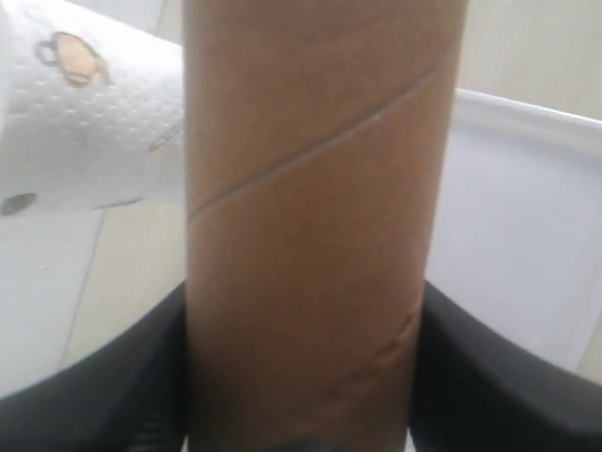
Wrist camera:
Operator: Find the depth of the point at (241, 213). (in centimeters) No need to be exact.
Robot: 8 cm
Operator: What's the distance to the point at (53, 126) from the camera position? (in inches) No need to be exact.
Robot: 6 in
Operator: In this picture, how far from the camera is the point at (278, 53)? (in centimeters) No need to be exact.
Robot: 7 cm
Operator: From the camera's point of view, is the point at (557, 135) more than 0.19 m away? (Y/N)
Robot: Y
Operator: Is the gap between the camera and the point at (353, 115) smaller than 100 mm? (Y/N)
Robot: Y
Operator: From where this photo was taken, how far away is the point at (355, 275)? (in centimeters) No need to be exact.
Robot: 8 cm
